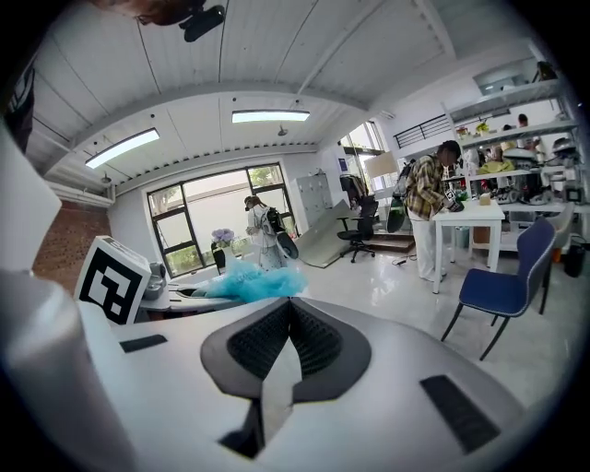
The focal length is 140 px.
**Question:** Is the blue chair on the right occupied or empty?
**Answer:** The blue chair is empty.

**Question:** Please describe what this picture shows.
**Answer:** A wide-angle view past a gripper shows a bright workroom with two people standing, a crumpled light-blue material, a white table, chairs, shelves and large windows.

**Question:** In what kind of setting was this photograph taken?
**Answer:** It was taken indoors, in a bright room with white walls and a pale, glossy floor.

**Question:** Determine whether the teal trash at (250,280) is positioned at a distance of less than 0.3 feet from the camera.
**Answer:** No.

**Question:** Estimate the camera's range to pixel (293,115). Answer in feet.
**Answer:** 5.8

